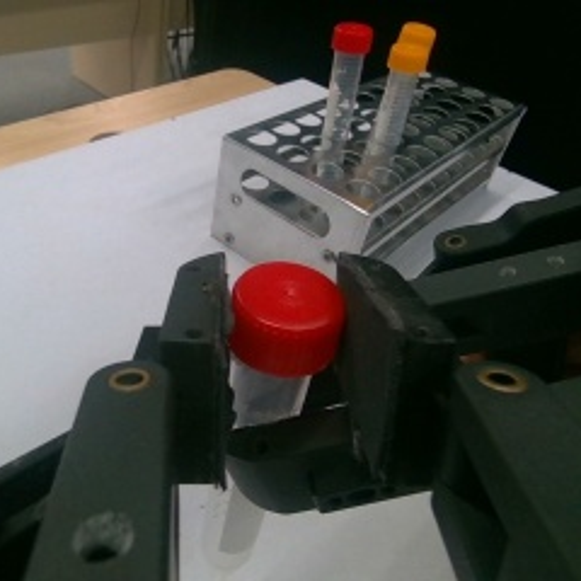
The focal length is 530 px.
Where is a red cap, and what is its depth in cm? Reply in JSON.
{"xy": [286, 298], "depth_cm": 9.9}
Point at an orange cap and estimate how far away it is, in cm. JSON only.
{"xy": [410, 49], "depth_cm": 29.2}
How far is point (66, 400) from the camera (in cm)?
24.8
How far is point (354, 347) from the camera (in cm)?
9.2
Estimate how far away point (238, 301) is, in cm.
9.9
